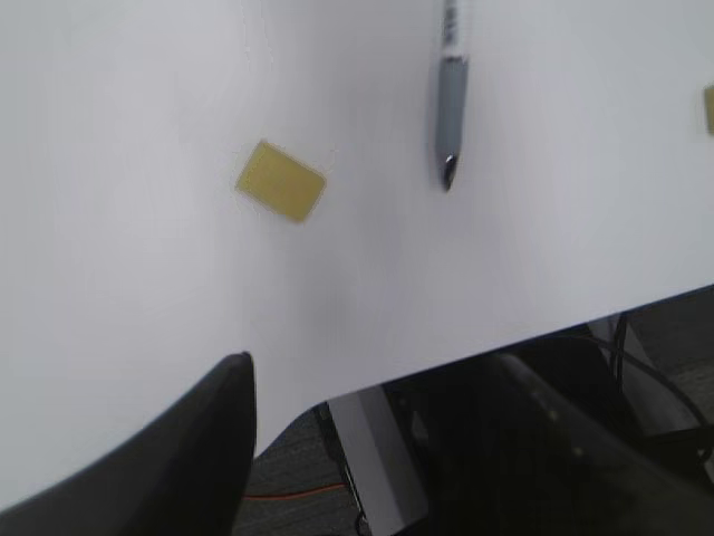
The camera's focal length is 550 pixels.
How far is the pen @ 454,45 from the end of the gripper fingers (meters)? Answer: ~0.155 m
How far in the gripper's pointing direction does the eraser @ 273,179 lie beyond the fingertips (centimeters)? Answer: ~12.1 cm
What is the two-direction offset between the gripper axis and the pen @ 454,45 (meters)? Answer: 0.035 m to the right, 0.073 m up
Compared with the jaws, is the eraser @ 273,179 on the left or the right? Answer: left
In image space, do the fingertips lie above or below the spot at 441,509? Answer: above
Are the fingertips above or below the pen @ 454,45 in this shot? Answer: below
